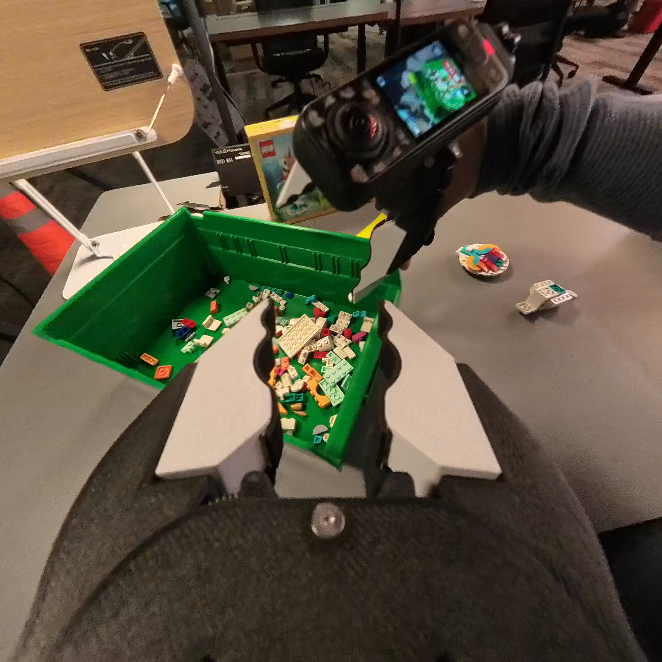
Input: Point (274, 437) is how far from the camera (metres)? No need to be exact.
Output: 0.07 metres.
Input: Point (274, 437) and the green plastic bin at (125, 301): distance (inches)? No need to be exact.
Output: 13 inches.
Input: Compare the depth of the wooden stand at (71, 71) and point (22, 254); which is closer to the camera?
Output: The wooden stand at (71, 71).
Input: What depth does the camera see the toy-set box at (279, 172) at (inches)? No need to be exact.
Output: 17 inches.
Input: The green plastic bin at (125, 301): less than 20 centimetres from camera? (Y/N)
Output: N.
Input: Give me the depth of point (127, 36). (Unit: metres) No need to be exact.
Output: 0.31 metres.
